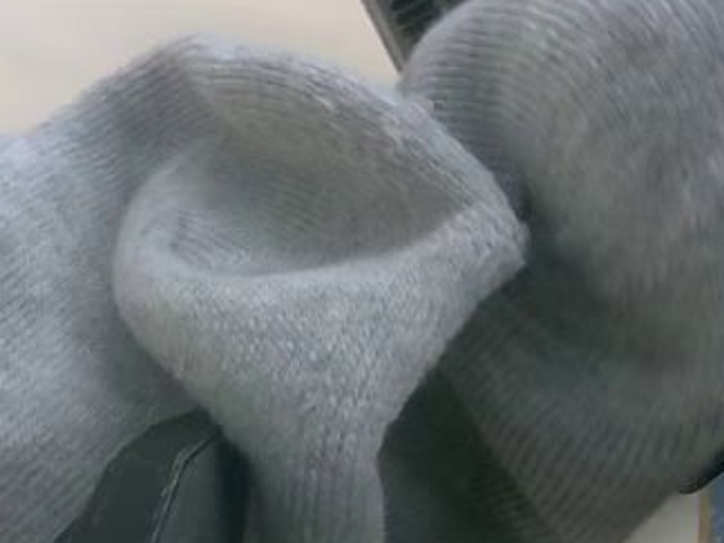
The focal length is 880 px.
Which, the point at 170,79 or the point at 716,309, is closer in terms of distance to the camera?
the point at 716,309

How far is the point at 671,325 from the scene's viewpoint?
0.08m

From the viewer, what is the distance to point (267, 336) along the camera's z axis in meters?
0.08

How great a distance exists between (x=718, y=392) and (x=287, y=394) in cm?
3.9

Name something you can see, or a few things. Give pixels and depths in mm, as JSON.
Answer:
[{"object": "crumpled socks", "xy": [327, 354], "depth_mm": 78}]

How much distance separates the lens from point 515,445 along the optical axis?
0.09 meters

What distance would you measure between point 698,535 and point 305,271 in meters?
0.15

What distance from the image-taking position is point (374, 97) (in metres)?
0.09

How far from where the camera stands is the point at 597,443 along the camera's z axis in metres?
0.09

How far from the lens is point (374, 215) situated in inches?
3.50

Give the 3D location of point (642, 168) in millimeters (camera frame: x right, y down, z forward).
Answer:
(24, -9, 76)

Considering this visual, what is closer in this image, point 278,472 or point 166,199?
point 278,472

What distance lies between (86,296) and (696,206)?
0.07 metres

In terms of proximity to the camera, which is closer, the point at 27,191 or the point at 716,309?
the point at 716,309

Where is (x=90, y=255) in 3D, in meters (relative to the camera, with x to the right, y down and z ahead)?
(-0.033, -0.002, 0.107)

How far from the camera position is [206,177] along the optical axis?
10.2 centimetres

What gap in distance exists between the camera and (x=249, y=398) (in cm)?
7.9
